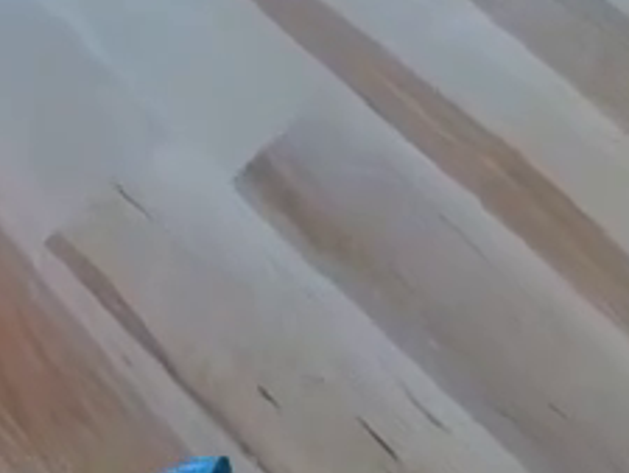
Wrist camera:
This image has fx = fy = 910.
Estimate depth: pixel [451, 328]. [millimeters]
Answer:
234 millimeters
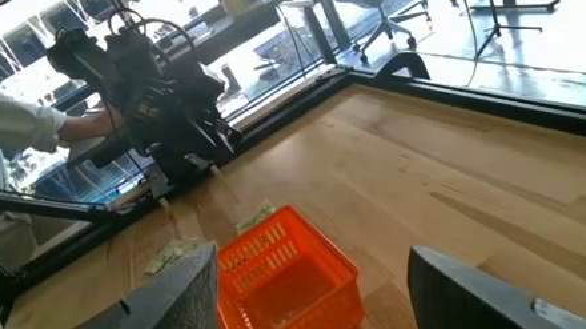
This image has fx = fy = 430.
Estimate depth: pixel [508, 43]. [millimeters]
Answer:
2625 millimeters
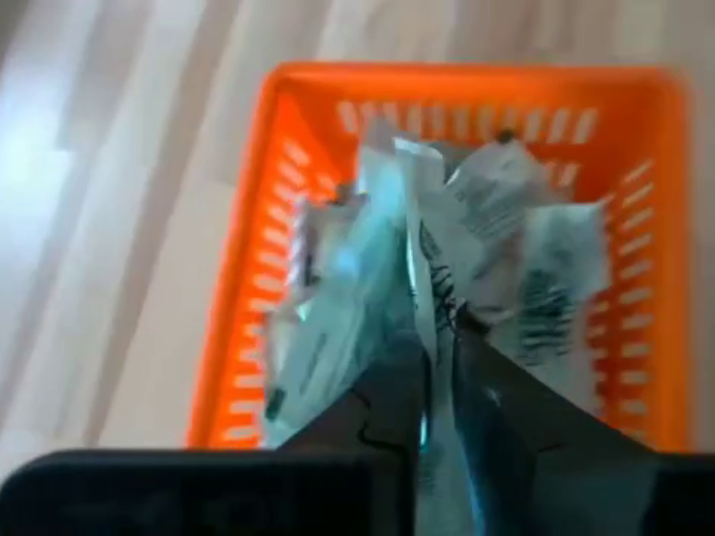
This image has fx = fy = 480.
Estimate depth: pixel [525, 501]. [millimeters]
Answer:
62 millimeters
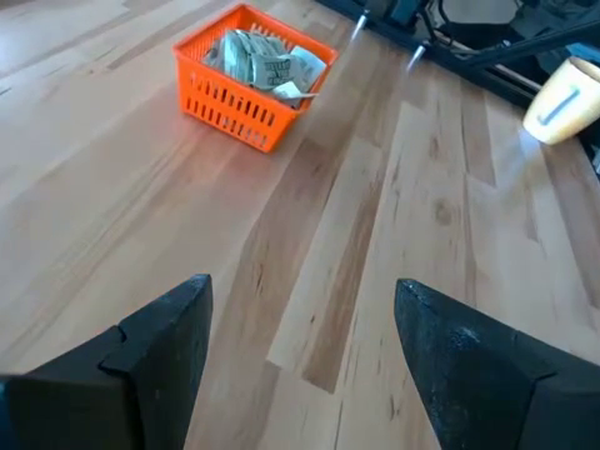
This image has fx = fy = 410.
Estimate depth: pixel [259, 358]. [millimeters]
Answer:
231 millimeters
